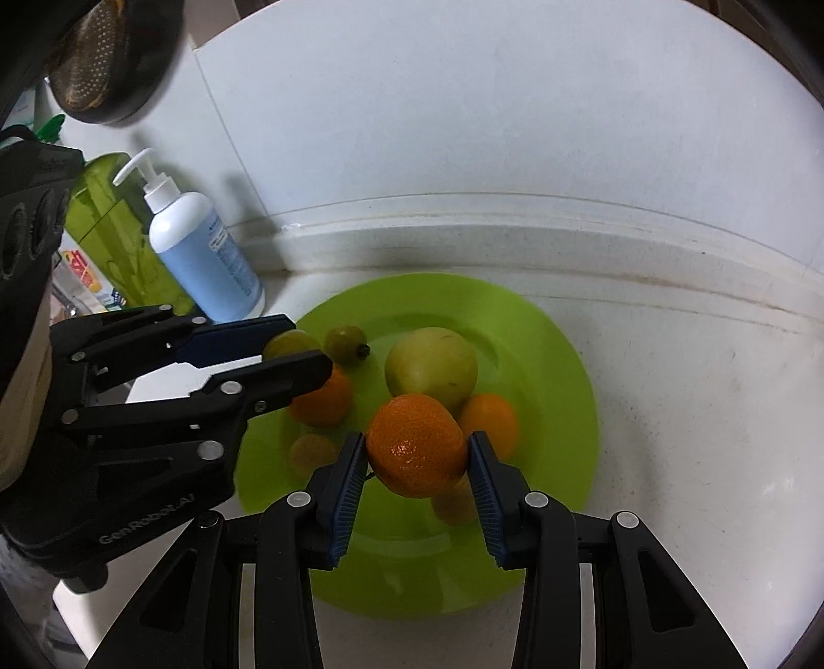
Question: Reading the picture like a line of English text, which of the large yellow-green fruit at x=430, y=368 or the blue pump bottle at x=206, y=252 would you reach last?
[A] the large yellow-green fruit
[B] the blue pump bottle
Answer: [A] the large yellow-green fruit

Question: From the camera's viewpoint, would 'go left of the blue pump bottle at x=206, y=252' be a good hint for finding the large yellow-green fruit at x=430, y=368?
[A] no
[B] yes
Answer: [A] no

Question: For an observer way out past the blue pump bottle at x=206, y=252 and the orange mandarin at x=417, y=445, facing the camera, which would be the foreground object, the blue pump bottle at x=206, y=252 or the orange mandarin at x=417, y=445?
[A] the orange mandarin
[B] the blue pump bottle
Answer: [B] the blue pump bottle

